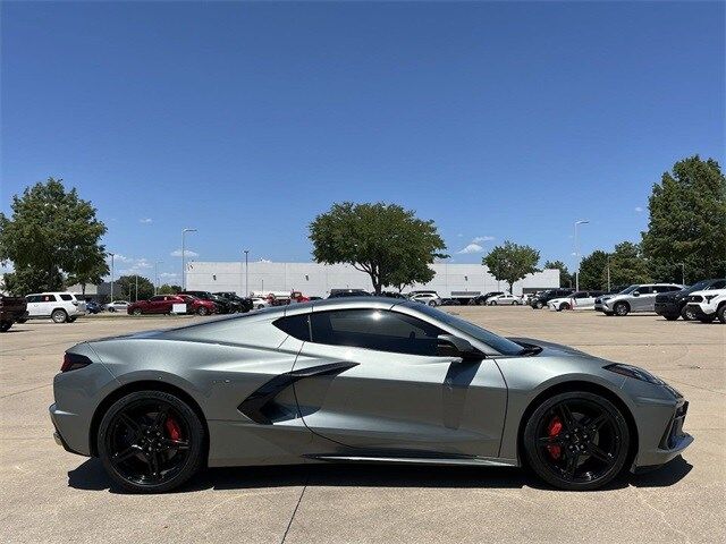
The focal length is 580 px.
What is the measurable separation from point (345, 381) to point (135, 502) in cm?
164

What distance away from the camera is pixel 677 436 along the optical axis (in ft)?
13.8

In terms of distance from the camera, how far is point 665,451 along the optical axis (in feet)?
13.1

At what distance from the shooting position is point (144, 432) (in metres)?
4.11

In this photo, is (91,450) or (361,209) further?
(361,209)

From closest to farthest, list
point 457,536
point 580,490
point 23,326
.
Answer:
point 457,536
point 580,490
point 23,326

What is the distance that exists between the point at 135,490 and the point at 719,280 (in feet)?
82.5

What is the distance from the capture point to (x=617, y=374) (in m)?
4.10

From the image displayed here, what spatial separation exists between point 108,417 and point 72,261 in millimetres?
43093

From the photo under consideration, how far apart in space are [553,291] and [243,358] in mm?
49535

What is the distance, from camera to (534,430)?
13.1 ft

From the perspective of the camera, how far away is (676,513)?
363 centimetres

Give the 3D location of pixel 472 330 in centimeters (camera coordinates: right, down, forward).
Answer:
(84, 45, 442)

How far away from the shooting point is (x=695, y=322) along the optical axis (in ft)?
76.4

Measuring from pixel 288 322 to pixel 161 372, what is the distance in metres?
0.96

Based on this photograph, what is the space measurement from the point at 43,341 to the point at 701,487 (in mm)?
17355

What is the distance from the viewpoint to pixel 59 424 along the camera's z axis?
13.7 ft

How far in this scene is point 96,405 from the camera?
4.14 m

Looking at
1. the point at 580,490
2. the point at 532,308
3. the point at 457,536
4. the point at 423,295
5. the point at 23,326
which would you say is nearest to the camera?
the point at 457,536

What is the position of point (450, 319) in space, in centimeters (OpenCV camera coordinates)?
(67, 36, 445)

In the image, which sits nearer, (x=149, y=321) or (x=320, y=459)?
(x=320, y=459)

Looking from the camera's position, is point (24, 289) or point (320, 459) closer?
point (320, 459)

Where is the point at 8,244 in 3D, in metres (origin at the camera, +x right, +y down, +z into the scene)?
(-25.48, -2.00, 41.62)
